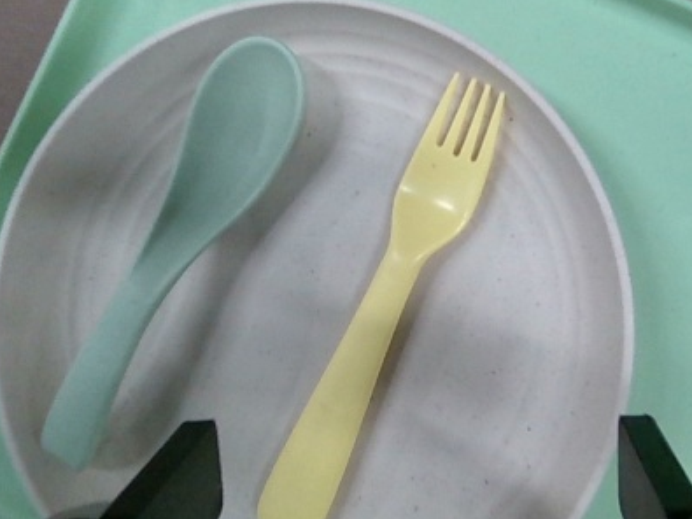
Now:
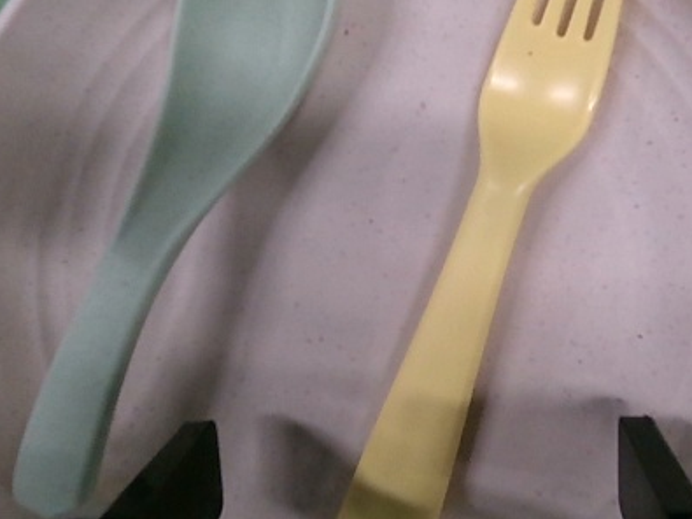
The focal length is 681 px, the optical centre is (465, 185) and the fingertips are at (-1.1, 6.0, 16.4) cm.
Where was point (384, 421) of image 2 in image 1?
[306, 415]
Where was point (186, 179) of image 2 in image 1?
[184, 233]
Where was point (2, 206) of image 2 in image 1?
[53, 236]
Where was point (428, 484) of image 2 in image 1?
[332, 463]
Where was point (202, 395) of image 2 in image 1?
[180, 384]
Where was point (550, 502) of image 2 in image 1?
[419, 485]
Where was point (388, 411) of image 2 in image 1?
[309, 408]
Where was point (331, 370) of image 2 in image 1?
[274, 375]
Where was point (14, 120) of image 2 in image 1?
[68, 177]
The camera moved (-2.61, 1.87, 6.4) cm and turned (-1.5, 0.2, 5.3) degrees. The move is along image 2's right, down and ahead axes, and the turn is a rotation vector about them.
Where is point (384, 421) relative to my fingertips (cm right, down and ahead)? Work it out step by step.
Same point in image 1: (306, 415)
Lens distortion: small
With the camera's turn undone = (306, 415) rotated by (1.5, -0.2, -5.3) degrees = (326, 409)
Shift in x = 326 - 384 = -58 px
Pixels from centre = 326 - 465 = -139 px
Depth = (focal length * move right - pixels from centre * move ahead) / shift = (681 * (-2.61) - (-139) * 6.4) / (-58) = (-1777.41 - (-889.6)) / (-58) = -887.81 / (-58) = 15.3 cm
Right of the camera = (x - centre x) * depth / focal length = (384 - 465) * 15.3 / 681 = -1.8 cm
Down from the camera = (y - centre y) * depth / focal length = (421 - 185) * 15.3 / 681 = 5.3 cm
Offset = (right, down, depth) - fingertips = (-1.8, 5.3, 15.3) - (-1.1, 6.0, 16.4) = (-0.7, -0.7, -1.1) cm
Would closing now pinch that exact spot? yes
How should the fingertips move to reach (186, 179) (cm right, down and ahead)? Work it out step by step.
Same point in image 1: (184, 233)
Lens distortion: small
With the camera's turn undone = (184, 233) rotated by (1.5, -0.2, -5.3) degrees = (187, 241)
Shift in y = 241 - 179 = 62 px
Pixels from centre = 241 - 185 = 56 px
Depth = (focal length * move down - pixels from centre * move ahead) / shift = (681 * 1.87 - 56 * 6.4) / 62 = (1273.47 - 358.4) / 62 = 915.07 / 62 = 14.8 cm
Right of the camera = (x - centre x) * depth / focal length = (186 - 465) * 14.8 / 681 = -6.1 cm
Down from the camera = (y - centre y) * depth / focal length = (179 - 185) * 14.8 / 681 = -0.1 cm
Offset = (right, down, depth) - fingertips = (-6.1, -0.1, 14.8) - (-1.1, 6.0, 16.4) = (-5.0, -6.1, -1.6) cm
Would closing now pinch that exact spot? no
